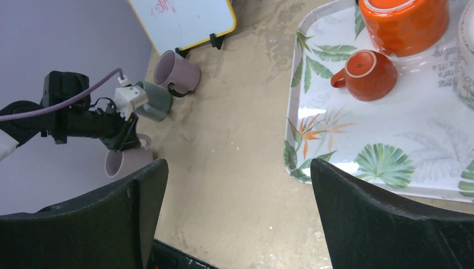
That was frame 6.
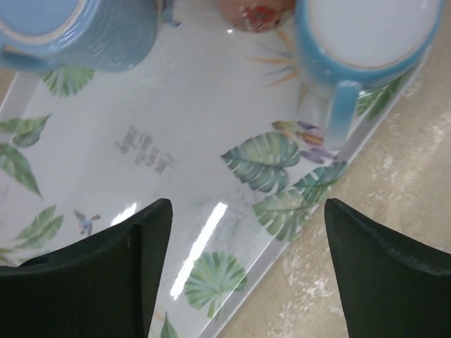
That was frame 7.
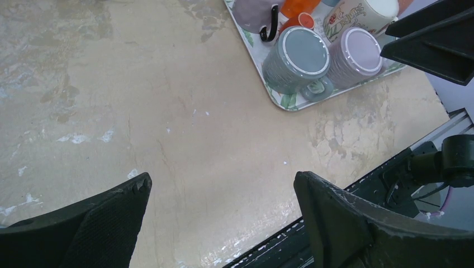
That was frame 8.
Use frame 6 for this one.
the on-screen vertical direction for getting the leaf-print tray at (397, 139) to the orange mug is up
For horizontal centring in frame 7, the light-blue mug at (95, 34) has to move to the right.
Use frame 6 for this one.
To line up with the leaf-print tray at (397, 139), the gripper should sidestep right.
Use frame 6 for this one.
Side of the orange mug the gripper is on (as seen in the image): left
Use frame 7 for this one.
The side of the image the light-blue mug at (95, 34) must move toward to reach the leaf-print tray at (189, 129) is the right.
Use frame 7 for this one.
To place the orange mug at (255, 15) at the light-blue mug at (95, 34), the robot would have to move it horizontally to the left in the image.
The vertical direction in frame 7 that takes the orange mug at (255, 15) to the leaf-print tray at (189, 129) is down.
